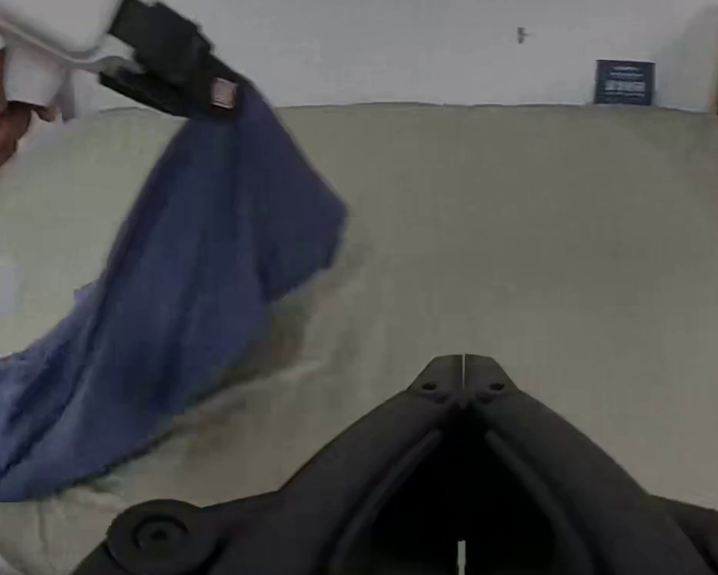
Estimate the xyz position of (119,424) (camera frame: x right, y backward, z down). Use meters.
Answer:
(-0.205, -0.339, 0.125)

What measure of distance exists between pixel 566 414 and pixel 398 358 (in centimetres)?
16.0

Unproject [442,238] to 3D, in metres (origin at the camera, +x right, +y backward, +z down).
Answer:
(0.107, -0.556, -0.063)

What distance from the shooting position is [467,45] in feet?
3.223

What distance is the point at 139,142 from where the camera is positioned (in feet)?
3.256

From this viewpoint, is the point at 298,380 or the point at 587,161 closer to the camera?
the point at 298,380

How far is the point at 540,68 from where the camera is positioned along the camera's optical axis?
97.3 centimetres

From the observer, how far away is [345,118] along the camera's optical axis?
99.8 centimetres

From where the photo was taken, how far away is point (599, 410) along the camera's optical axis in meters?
0.330

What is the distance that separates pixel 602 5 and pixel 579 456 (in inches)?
47.18

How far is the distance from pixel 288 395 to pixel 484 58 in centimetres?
99.0

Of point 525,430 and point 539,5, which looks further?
point 539,5

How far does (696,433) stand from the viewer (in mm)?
284

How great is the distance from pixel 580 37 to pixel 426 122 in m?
0.494

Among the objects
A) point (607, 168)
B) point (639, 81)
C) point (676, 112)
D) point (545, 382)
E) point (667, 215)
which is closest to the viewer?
point (545, 382)

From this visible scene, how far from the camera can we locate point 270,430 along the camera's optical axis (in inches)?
14.66

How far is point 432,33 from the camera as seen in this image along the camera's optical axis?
98.4 cm

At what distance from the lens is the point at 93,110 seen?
1.394m

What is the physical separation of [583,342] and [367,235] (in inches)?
12.12

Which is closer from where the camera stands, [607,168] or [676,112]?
[607,168]

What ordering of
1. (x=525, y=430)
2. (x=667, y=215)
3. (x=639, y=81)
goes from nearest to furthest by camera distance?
(x=525, y=430) → (x=667, y=215) → (x=639, y=81)

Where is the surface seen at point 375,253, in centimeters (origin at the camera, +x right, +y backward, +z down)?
(2.1, -54.8, -4.2)

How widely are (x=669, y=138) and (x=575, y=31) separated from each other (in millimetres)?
421
